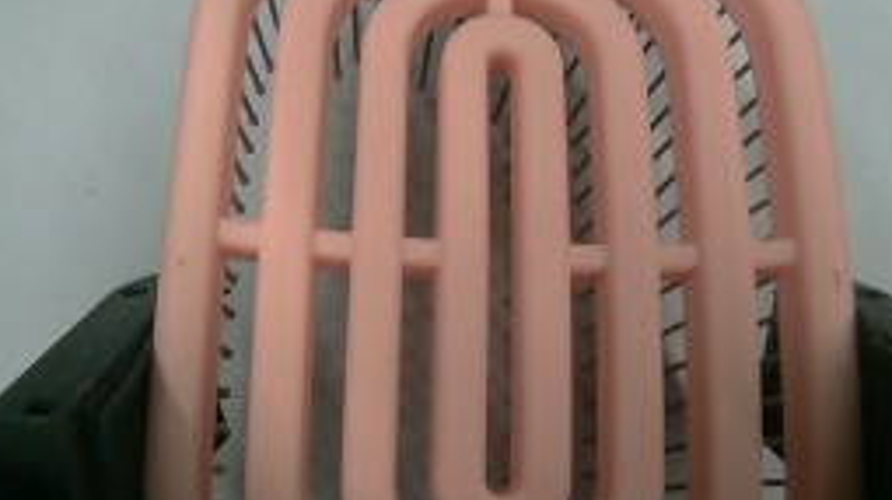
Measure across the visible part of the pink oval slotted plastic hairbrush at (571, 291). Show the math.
Real size ≈ 6.8 cm
Edges: (162, 291), (851, 291)
Size in pixels = 851 - 162 = 689 px
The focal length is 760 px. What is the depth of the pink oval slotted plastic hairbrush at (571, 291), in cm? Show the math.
Distance from the camera = focal length · real size / size in pixels = 760 · 6.8 / 689 = 7.5 cm
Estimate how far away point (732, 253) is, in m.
0.082
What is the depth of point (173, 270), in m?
0.073
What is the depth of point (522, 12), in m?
0.097
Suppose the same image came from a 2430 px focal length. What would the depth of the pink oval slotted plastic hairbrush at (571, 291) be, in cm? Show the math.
Distance from the camera = focal length · real size / size in pixels = 2430 · 6.8 / 689 = 24.0 cm
